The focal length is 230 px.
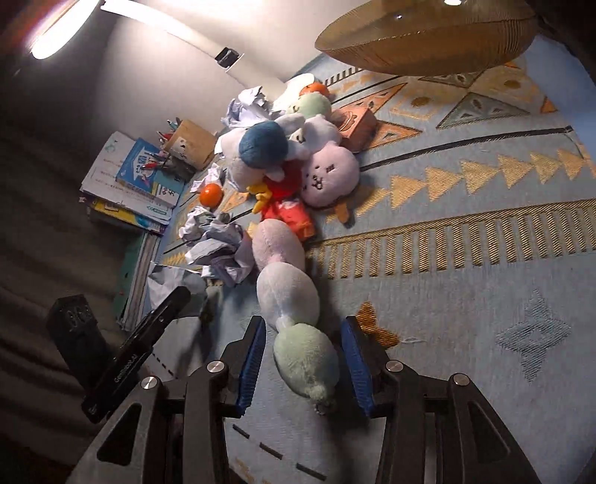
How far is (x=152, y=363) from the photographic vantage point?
14.61 inches

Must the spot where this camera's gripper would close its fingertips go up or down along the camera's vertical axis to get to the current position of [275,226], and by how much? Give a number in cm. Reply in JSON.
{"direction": "up", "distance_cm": 5.9}

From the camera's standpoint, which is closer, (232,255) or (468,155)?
(468,155)

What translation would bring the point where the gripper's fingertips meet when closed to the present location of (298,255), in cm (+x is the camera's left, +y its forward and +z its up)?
(0.3, 0.8, 4.1)

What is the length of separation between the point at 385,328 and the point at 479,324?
0.176 feet

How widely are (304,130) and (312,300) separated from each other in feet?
0.420

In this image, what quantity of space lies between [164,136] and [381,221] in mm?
498

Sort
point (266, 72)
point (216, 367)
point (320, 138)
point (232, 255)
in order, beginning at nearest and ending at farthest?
point (216, 367) → point (320, 138) → point (232, 255) → point (266, 72)

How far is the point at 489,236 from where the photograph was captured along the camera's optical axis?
0.300 ft

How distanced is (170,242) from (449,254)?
55.0cm

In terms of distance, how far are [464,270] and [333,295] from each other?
8.4 cm

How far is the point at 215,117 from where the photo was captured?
43.4 cm

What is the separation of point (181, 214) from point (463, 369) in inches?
22.77

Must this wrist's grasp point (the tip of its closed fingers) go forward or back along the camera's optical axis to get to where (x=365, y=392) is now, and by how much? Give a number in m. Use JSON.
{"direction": "back", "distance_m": 0.060}

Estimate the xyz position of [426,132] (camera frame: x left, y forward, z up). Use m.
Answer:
(-0.095, 0.134, 0.099)

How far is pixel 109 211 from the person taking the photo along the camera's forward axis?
0.445m

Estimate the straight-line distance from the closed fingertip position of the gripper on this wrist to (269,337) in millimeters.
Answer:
57

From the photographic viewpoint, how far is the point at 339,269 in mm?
153

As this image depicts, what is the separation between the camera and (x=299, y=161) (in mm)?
160

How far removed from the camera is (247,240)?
19.6 cm

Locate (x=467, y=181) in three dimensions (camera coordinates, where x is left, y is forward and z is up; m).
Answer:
(-0.102, 0.106, 0.050)

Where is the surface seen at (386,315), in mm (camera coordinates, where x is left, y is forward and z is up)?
(-48, 121, -29)

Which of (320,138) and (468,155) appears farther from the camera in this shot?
(320,138)

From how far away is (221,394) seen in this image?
6.5 cm

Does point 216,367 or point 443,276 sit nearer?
point 216,367

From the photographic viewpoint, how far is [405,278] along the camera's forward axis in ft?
0.395

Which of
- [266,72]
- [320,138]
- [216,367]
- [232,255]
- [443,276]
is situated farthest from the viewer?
[266,72]
